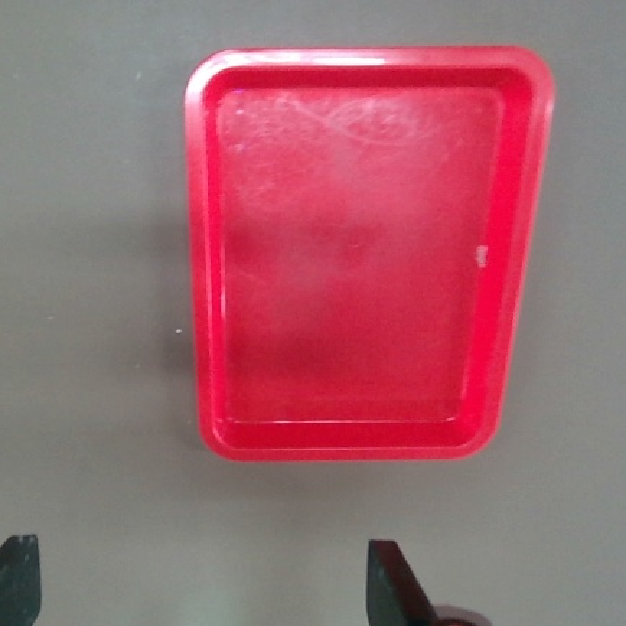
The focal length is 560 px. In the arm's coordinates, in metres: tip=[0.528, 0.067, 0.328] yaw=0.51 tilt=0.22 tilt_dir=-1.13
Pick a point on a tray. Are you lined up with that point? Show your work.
Tray: pixel (362, 179)
Spot straight below the gripper: (234, 290)
Error right in the picture ≈ 0.104 m
Error up in the picture ≈ 0.089 m
Picture right, in the arm's axes = (cos(yaw), sin(yaw)) = (cos(0.51), sin(0.51)) = (0.873, 0.488)
Picture up, in the arm's axes = (-sin(yaw), cos(yaw)) = (-0.488, 0.873)
Move = error right × picture right + error up × picture up = 0.104 × (0.873, 0.488) + 0.089 × (-0.488, 0.873) = (0.047, 0.128) m
Target = tip + move = (0.528, 0.067) + (0.047, 0.128) = (0.575, 0.195) m
Length of the move = √(0.047² + 0.128²) = 0.136 m
Lined up (within 0.02 m)? 0.136 ≥ 0.02, so no
